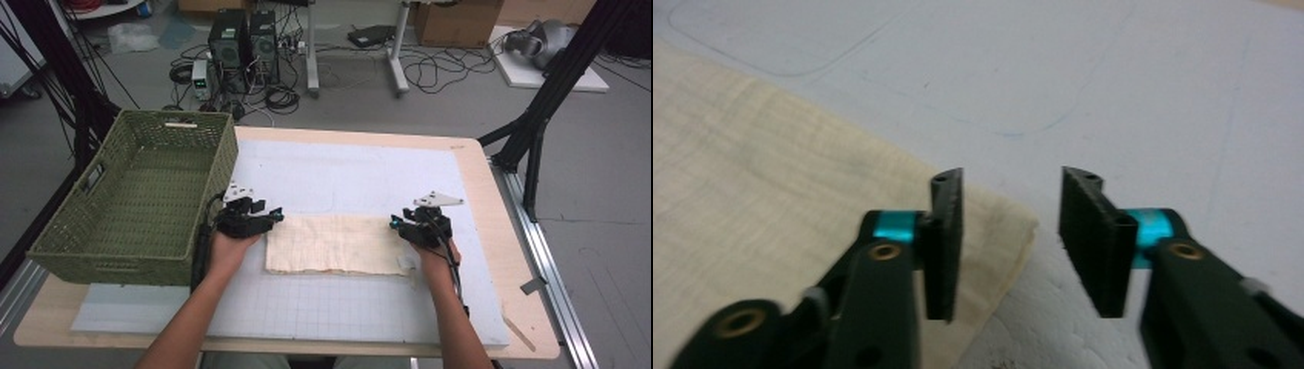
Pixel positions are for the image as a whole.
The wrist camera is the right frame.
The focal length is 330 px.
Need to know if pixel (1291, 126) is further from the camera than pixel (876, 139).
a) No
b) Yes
b
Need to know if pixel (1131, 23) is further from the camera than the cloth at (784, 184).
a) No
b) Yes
b
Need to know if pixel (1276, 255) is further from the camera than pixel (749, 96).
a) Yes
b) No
b
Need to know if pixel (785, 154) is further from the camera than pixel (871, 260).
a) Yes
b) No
a
